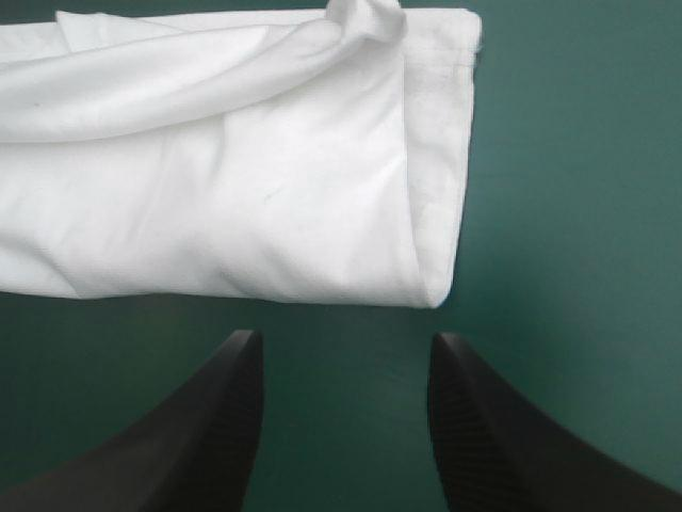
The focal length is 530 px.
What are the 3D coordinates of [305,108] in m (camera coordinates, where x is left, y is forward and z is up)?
(0.016, 0.240, 0.056)

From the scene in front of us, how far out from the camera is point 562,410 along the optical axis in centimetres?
22.2

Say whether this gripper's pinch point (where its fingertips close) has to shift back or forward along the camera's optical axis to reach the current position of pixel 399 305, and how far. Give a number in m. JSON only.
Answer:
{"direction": "forward", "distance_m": 0.105}

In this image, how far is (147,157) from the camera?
10.08 inches

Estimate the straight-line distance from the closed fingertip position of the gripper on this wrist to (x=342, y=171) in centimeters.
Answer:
12.1

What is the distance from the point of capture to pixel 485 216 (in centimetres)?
23.5

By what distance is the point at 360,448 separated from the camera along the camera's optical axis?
247 millimetres

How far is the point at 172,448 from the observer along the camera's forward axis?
73mm

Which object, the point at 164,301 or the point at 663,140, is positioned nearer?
the point at 663,140

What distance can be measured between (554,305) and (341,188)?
0.103 m

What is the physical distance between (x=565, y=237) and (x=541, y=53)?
0.080 meters

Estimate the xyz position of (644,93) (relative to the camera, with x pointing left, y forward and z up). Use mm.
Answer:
(-125, 219, 57)

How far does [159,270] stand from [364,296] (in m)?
0.097

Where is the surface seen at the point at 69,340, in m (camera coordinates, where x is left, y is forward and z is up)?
(0.152, 0.299, -0.062)

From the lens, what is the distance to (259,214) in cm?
22.6

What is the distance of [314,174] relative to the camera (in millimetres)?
230

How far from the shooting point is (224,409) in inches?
3.49

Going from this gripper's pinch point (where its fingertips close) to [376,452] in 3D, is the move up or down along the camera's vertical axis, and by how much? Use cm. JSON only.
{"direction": "down", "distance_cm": 7.0}

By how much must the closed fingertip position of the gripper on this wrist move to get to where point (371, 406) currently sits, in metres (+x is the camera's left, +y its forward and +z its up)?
(-0.013, 0.124, -0.050)

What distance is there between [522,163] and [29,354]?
0.288m

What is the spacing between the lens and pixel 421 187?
0.243 meters

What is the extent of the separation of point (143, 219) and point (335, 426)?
5.24 inches

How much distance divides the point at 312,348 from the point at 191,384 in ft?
0.549

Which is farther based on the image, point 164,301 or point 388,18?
point 164,301
